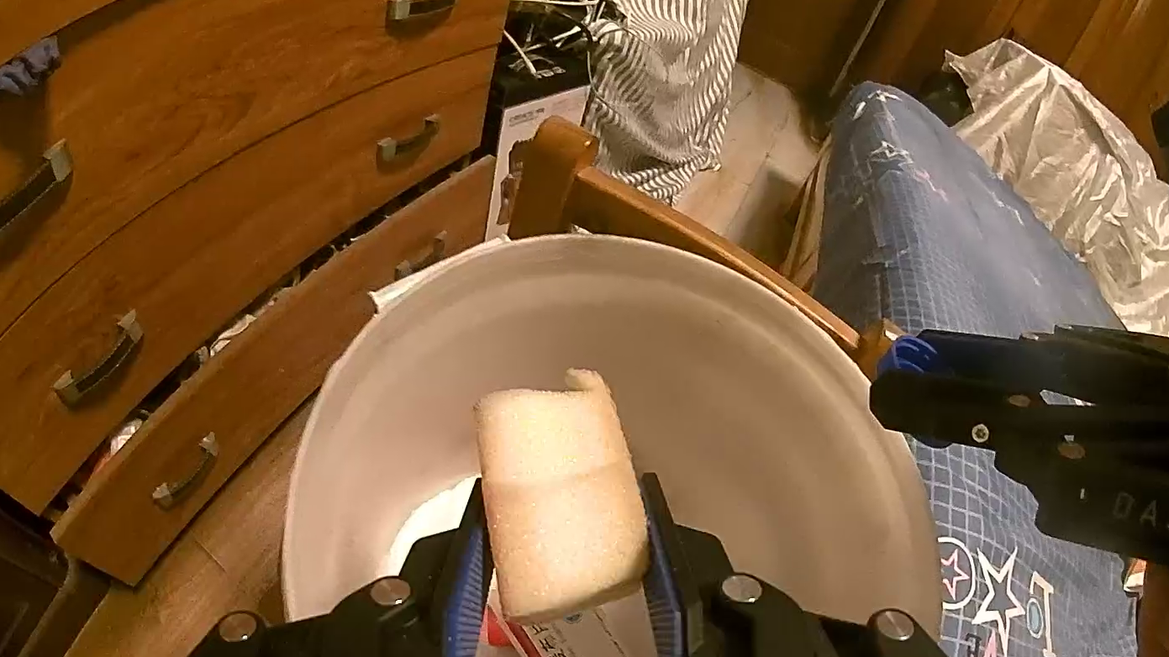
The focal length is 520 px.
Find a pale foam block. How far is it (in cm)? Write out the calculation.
Location: (560, 488)
Edges: (485, 507), (637, 482)
Span in the image = √((637 − 485)² + (507 − 482)²) = 154 px
True span ≈ 3.3 cm
Depth = focal length × true span / span in the image = 520 × 3.3 / 154 = 11.1 cm
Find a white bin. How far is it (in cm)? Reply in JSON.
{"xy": [774, 396], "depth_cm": 23.0}
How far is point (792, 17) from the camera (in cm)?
175.6
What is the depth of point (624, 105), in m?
0.879
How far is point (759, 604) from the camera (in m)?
0.073
